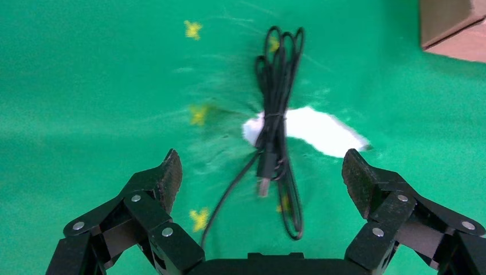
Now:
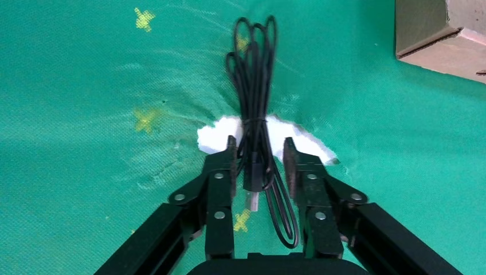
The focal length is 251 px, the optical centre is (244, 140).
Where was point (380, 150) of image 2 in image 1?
[412, 137]
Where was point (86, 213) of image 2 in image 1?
hidden
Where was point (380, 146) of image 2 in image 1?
[411, 133]
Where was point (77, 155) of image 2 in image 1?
[143, 146]
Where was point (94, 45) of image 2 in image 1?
[154, 53]
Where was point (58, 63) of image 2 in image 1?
[126, 70]
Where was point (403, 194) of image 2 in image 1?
[439, 178]
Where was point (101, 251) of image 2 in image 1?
hidden
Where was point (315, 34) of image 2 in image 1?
[342, 32]
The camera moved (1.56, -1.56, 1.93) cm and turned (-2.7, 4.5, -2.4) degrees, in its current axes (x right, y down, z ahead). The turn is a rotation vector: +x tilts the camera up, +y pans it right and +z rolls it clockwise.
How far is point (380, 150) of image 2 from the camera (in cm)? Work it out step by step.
Match in image 1: (412, 137)
Lens distortion: small
Corrected for the turn = (412, 137) rotated by (2.7, -4.5, 2.4) degrees = (385, 132)
Disparity in y = 132 − 150 = -18 px
Pixels from centre = 132 − 140 = -8 px
Depth = (focal length × move down − pixels from centre × move ahead) / disparity = (251 × (-1.56) − (-8) × 1.93) / (-18) = (-391.56 − (-15.44)) / (-18) = -376.12 / (-18) = 20.9 cm
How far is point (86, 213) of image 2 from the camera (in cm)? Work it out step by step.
Match in image 1: hidden, so can't triangulate
Depth ≈ 14.3 cm
